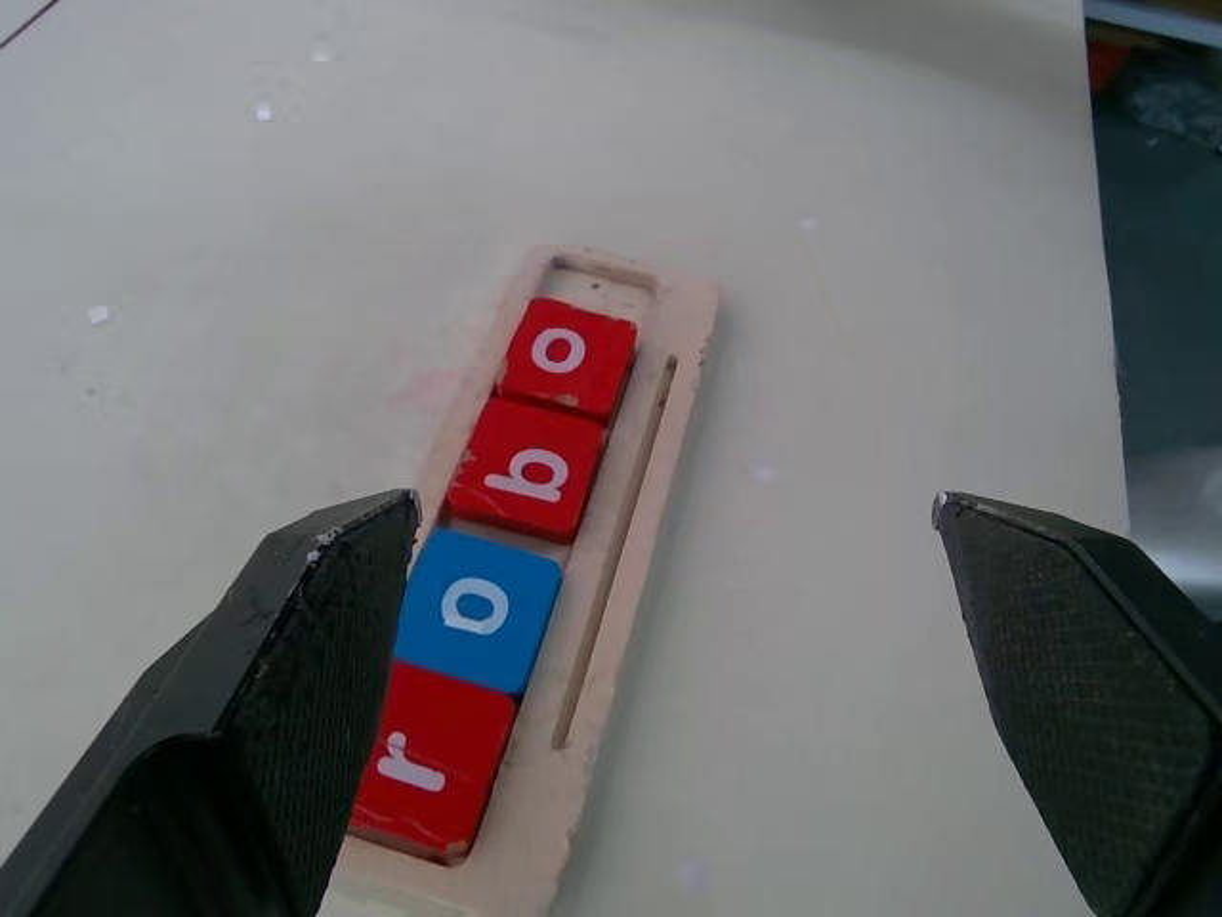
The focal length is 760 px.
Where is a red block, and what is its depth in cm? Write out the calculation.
Position in the image: (569, 354)
Endpoints: (512, 342), (624, 375)
Size in pixels = √((624 - 512)² + (375 - 342)²) = 117 px
Real size ≈ 3.1 cm
Distance = focal length · real size / size in pixels = 760 · 3.1 / 117 = 20.1 cm
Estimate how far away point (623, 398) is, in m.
0.20
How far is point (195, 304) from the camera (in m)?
0.21
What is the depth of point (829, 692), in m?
0.17
